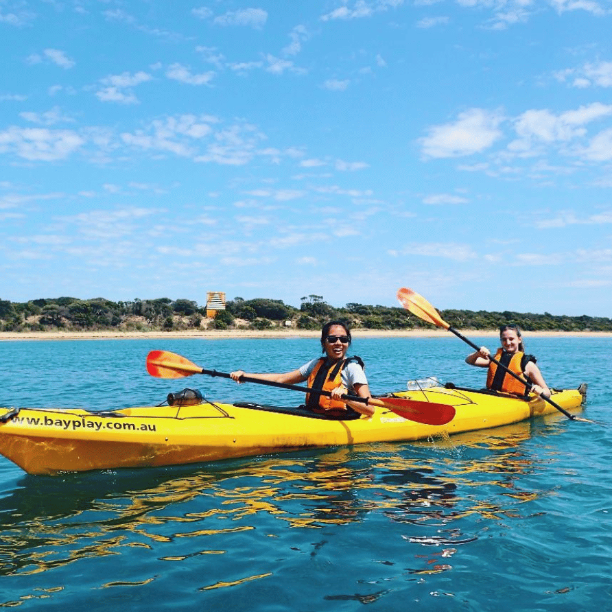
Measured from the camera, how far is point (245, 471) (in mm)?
5926

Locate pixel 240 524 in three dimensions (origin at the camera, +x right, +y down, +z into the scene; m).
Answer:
(-0.50, 1.66, 4.39)

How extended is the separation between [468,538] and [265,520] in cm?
151

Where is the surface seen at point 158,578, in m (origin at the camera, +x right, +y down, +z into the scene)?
(-0.88, 1.63, 3.46)

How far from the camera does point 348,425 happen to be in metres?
6.88

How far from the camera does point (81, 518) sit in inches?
177

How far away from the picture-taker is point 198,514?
182 inches

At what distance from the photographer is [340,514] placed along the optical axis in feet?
15.2

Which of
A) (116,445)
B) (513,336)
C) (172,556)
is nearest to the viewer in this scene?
(172,556)

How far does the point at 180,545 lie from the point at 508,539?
7.55 feet

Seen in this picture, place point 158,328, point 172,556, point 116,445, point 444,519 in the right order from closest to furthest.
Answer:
point 172,556 < point 444,519 < point 116,445 < point 158,328

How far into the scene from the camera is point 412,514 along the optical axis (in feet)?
15.2

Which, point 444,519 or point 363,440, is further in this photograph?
point 363,440

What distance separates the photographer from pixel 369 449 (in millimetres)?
6966

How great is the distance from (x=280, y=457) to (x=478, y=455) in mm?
2385

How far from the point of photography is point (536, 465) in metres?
6.43

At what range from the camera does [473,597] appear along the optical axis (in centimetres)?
330

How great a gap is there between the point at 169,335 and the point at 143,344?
27.8 feet

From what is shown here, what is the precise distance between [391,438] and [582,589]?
13.0ft

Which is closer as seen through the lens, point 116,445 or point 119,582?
point 119,582

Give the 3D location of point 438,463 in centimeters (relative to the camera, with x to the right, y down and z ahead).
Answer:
(146, 175, 643)

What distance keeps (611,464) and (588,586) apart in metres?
3.50

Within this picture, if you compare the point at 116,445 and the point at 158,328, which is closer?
the point at 116,445
